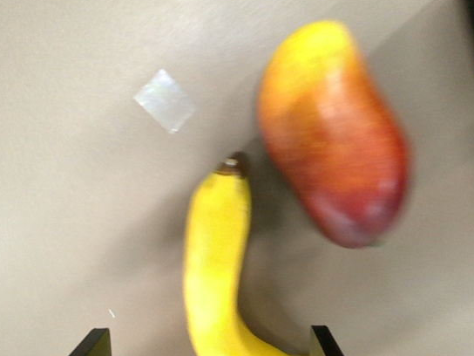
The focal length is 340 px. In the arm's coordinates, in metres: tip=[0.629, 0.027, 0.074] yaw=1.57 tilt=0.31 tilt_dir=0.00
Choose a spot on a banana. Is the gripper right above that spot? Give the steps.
Banana: at (214, 256)
Going straight down, the gripper lands at: (215, 284)
Offset right in the picture ≈ 0.000 m
Offset up in the picture ≈ 0.019 m
Picture right, in the arm's axes = (cos(yaw), sin(yaw)) = (cos(1.57), sin(1.57)) = (0.001, 1.000)
Picture up, in the arm's axes = (-sin(yaw), cos(yaw)) = (-1.000, 0.001)
Move = offset right × picture right + offset up × picture up = 0.000 × (0.001, 1.000) + 0.019 × (-1.000, 0.001) = (-0.019, 0.000) m
Target = tip + move = (0.629, 0.027) + (-0.019, 0.000) = (0.610, 0.027) m
Distance to move = √((-0.019)² + 0.000²) = 0.019 m
Lined up (within 0.02 m)? 0.019 < 0.02, so yes
